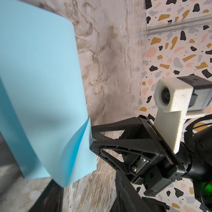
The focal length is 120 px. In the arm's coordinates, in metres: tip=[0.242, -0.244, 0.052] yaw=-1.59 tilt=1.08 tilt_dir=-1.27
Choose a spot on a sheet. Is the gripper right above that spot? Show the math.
Sheet: pixel (33, 82)
Spot straight below the gripper: (48, 164)
Gap right in the image: about -0.014 m
Gap up in the image: about 0.071 m
Image right, in the arm's axes = (cos(yaw), sin(yaw)) = (cos(-1.59), sin(-1.59)) = (-0.019, -1.000)
Image up, in the arm's axes = (-sin(yaw), cos(yaw)) = (1.000, -0.019)
Move = gap right * image right + gap up * image up = -0.014 * (-0.019, -1.000) + 0.071 * (1.000, -0.019) = (0.071, 0.013) m
New position = tip + move = (0.242, -0.244) + (0.071, 0.013) = (0.313, -0.231) m
Distance to move = sqrt(0.071^2 + 0.013^2) = 0.072 m
Lined up (within 0.02 m)? 0.072 >= 0.02, so no
